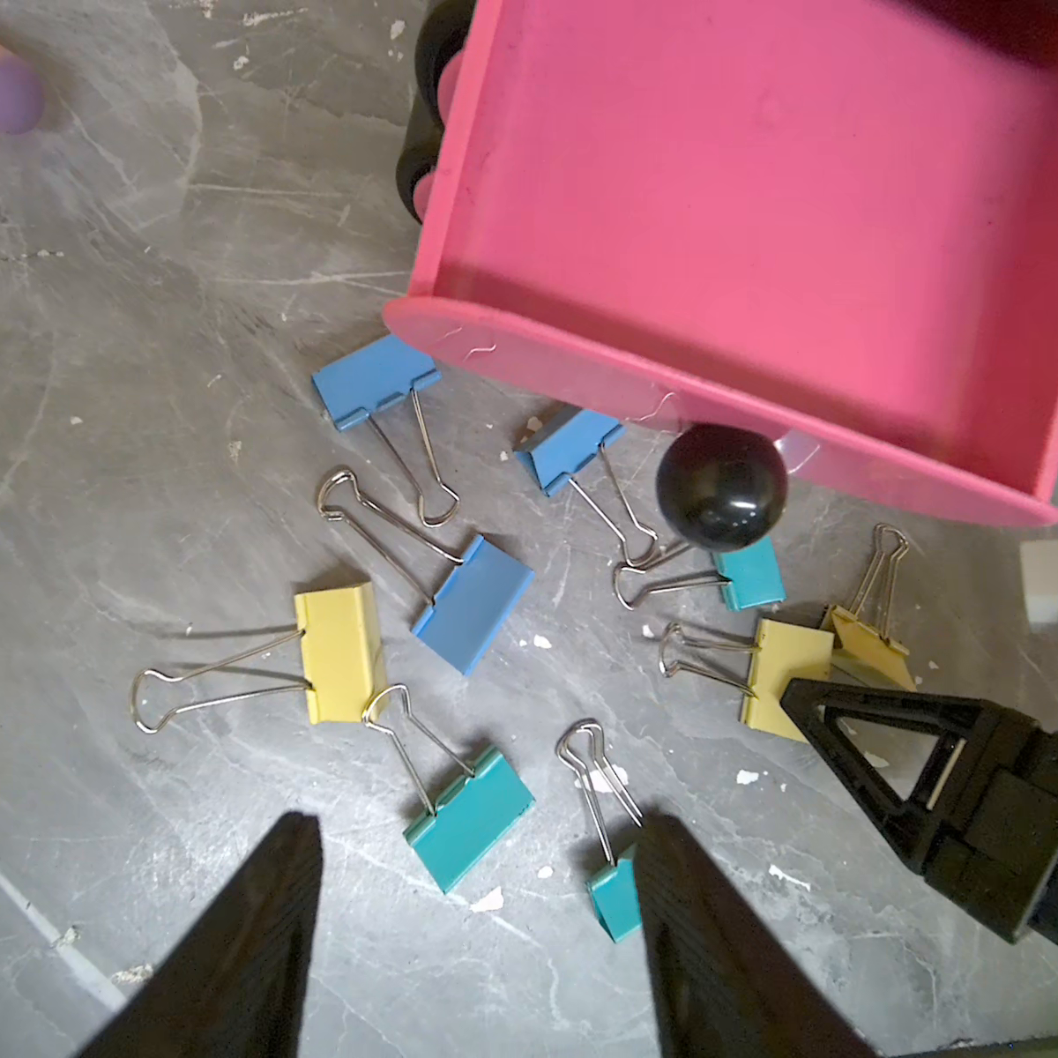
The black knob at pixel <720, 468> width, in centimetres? Around 2.9 centimetres.
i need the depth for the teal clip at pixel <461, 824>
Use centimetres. Around 24.5 centimetres.
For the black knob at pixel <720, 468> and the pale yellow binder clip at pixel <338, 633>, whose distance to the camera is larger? The pale yellow binder clip.
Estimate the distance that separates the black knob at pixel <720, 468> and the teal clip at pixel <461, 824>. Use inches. Around 7.1 inches.
